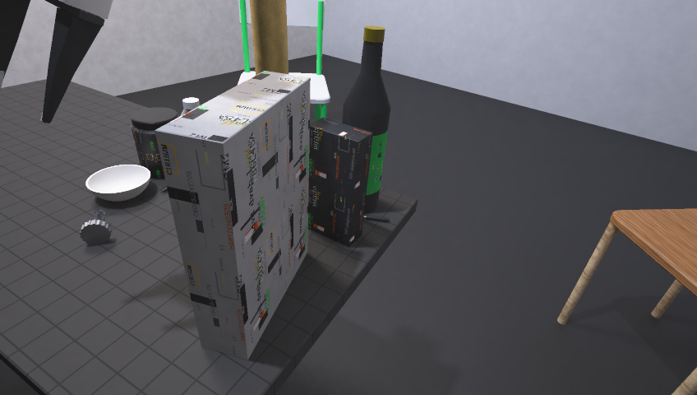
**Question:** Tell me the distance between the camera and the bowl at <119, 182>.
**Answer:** It's roughly 70.3 centimetres from the lens.

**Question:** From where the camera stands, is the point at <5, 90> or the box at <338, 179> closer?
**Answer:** Pretty sure it's the box at <338, 179>.

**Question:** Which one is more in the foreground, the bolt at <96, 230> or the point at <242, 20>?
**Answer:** The nearer one is the bolt at <96, 230>.

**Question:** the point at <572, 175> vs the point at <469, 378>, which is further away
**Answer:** My answer is the point at <572, 175>.

